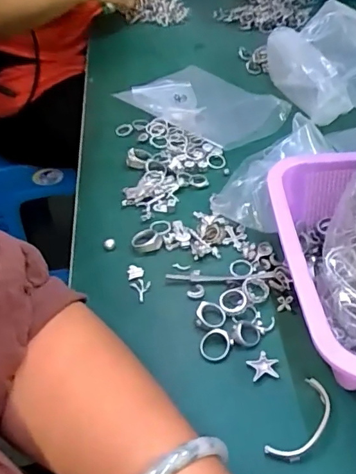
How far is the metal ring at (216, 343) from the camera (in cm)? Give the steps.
Opposite edges: (215, 328), (215, 363)
Actual size ≈ 2.7 cm
Apparent size = 363 - 328 = 35 px
Focal length ≈ 480 px
Distance = focal length × actual size / apparent size = 480 × 2.7 / 35 = 37.0 cm
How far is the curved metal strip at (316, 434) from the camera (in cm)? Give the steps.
Opposite edges: (322, 384), (276, 459)
Actual size ≈ 6.2 cm
Apparent size = √((322 - 276)² + (459 - 384)²) = 88 px
Distance = focal length × actual size / apparent size = 480 × 6.2 / 88 = 33.8 cm
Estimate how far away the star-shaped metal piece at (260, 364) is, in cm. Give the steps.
Opposite edges: (245, 362), (278, 362)
Actual size ≈ 2.5 cm
Apparent size = 278 - 245 = 33 px
Distance = focal length × actual size / apparent size = 480 × 2.5 / 33 = 36.4 cm
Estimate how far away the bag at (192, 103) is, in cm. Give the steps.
Opposite edges: (114, 96), (291, 108)
Actual size ≈ 22.9 cm
Apparent size = √((291 - 114)² + (108 - 96)²) = 177 px
Distance = focal length × actual size / apparent size = 480 × 22.9 / 177 = 62.1 cm
